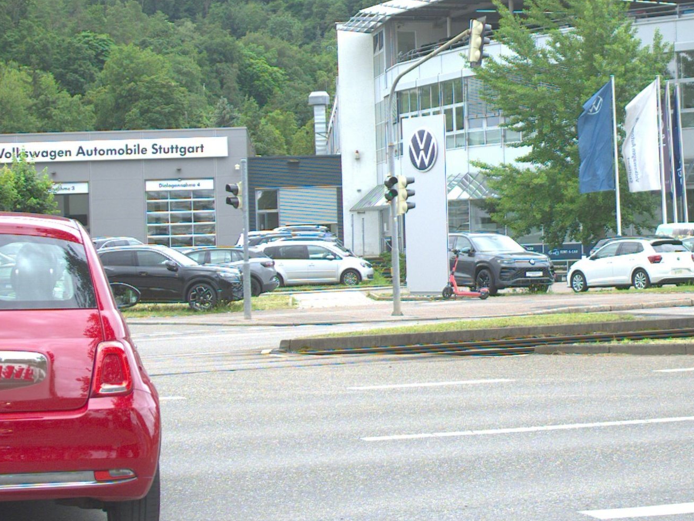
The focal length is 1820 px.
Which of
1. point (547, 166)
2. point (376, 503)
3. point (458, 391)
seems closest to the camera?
point (376, 503)

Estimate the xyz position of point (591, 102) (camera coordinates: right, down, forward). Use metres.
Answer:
(9.93, -6.35, 73.94)

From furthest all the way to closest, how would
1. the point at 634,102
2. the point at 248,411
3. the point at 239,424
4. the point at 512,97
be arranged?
the point at 512,97 → the point at 634,102 → the point at 248,411 → the point at 239,424

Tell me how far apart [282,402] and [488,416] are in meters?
1.93

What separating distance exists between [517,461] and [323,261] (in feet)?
169

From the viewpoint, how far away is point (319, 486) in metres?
10.2

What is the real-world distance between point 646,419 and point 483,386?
9.68ft

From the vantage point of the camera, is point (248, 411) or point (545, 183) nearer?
point (248, 411)

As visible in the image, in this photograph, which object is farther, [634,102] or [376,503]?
[634,102]

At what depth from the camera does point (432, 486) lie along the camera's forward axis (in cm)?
1039

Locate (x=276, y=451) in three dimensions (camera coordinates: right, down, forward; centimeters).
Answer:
(-45, 120, 1153)

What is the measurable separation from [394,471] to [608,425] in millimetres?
2611

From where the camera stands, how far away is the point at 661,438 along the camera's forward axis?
487 inches

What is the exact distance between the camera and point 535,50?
68.3 meters

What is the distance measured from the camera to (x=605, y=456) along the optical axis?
11.2 meters

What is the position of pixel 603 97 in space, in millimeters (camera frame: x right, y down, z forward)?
(9352, -5895, 66157)

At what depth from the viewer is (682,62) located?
69.5 m

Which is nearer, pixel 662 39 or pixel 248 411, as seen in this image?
pixel 248 411

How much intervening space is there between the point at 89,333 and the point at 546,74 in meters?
62.2

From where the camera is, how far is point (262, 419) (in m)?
13.3

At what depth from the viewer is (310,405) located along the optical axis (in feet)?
47.5

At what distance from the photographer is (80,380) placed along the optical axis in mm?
7426

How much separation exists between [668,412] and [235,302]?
29.2 metres
